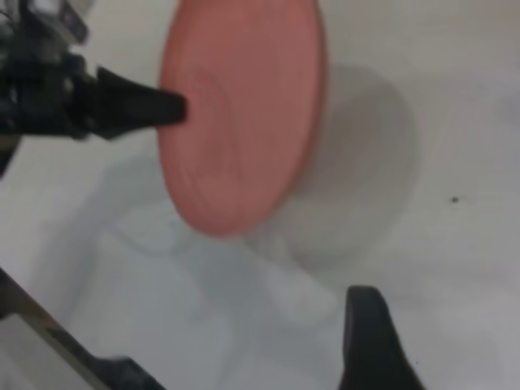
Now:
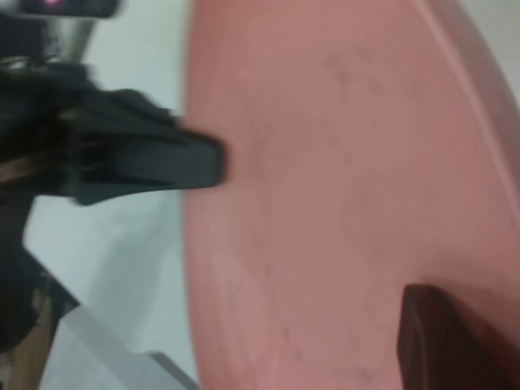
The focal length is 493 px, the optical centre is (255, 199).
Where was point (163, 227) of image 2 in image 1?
[138, 237]
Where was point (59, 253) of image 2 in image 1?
[16, 255]
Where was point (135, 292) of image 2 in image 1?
[100, 297]
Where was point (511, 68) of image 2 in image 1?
[474, 134]
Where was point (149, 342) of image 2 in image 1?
[111, 347]
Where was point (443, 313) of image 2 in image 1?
on the gripper
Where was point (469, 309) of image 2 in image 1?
moved
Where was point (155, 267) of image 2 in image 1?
[125, 275]
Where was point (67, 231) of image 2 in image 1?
[28, 234]
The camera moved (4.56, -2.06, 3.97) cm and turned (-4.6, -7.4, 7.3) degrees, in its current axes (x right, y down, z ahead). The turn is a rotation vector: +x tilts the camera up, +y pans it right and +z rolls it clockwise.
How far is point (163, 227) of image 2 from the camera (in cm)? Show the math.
In image 1: (138, 237)
Lens distortion: small
Corrected for the turn = (138, 237) rotated by (4.6, 7.4, -7.3) degrees = (207, 207)
Parallax in x = 207 − 163 = 44 px
Pixels from centre = 207 − 255 = -48 px
Depth = (focal length × move right − pixels from centre × move ahead) / parallax = (493 × 4.56 − (-48) × 3.97) / 44 = (2248.08 − (-190.56)) / 44 = 2438.64 / 44 = 55.4 cm
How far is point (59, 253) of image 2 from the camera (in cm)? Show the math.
In image 1: (16, 255)
Lens distortion: small
Corrected for the turn = (16, 255) rotated by (4.6, 7.4, -7.3) degrees = (98, 238)
Parallax in x = 98 − 59 = 39 px
Pixels from centre = 98 − 255 = -157 px
Depth = (focal length × move right − pixels from centre × move ahead) / parallax = (493 × 4.56 − (-157) × 3.97) / 39 = (2248.08 − (-623.29)) / 39 = 2871.37 / 39 = 73.6 cm
